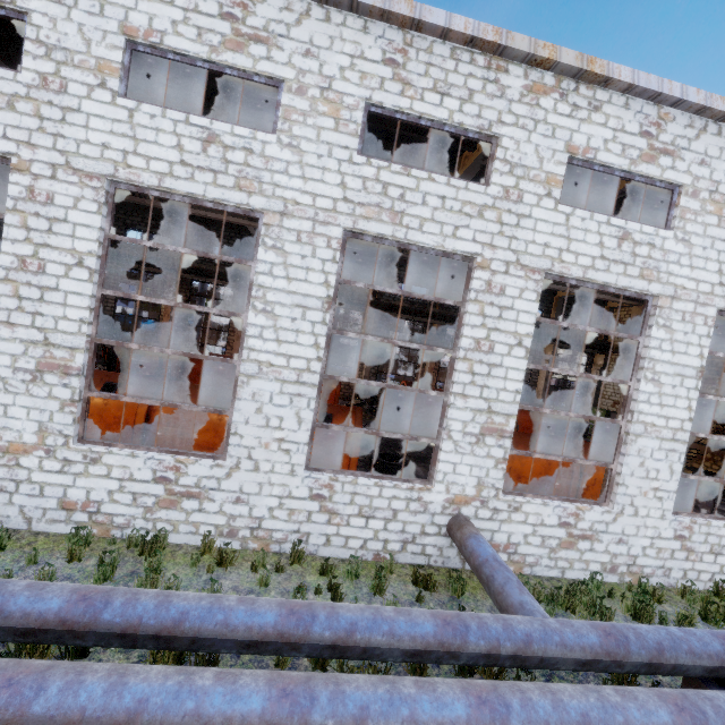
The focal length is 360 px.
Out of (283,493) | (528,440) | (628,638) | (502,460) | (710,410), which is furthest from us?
(710,410)

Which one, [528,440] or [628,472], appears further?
[528,440]

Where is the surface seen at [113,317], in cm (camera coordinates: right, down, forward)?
(-1638, -295, 2388)

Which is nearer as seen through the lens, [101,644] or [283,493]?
[101,644]

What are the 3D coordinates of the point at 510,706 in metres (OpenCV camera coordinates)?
(1.53, 3.57, 3.76)

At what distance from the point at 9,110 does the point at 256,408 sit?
22.7 feet

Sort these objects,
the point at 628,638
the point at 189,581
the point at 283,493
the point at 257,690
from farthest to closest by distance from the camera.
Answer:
the point at 283,493 → the point at 189,581 → the point at 628,638 → the point at 257,690

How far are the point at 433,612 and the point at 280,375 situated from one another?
189 inches

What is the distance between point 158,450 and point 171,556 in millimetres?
2064

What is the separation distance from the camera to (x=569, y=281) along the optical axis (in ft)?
27.0

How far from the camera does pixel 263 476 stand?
24.8 feet

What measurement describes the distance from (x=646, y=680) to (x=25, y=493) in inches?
457

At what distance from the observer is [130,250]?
74.7 feet

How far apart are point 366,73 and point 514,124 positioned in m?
3.25

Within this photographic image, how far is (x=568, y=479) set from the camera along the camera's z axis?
11656mm

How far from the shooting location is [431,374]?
85.4 ft

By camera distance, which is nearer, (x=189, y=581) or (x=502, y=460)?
(x=189, y=581)

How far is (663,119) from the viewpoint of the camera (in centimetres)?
806

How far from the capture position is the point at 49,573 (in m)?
5.81

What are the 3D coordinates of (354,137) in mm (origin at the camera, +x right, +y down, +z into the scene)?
(-170, -4509, 7270)

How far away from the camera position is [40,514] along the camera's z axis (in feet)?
23.2

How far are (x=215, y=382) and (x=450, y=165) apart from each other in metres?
16.1

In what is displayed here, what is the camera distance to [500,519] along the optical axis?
27.3 ft
